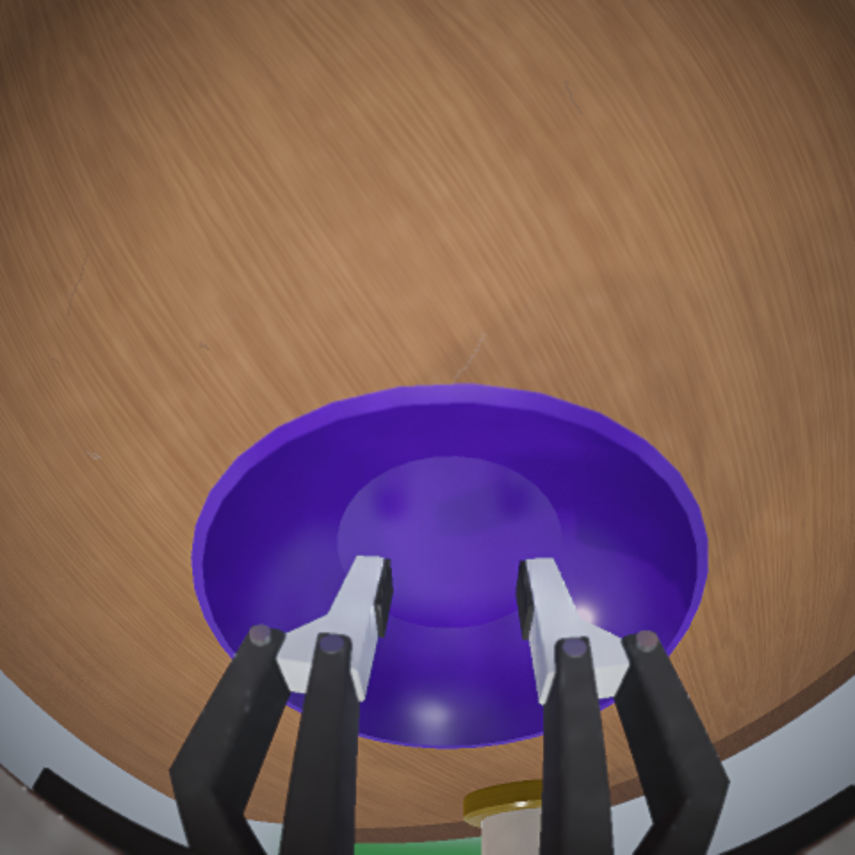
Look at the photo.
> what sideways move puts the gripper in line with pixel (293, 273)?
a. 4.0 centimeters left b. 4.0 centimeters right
a
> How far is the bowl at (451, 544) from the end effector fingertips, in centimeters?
1.7 centimeters.
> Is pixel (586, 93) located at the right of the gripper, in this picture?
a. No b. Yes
b
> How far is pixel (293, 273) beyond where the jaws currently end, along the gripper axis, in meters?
0.016 meters.
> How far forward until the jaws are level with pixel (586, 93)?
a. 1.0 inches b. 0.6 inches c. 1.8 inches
b
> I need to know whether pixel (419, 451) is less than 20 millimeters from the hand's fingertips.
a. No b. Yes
a
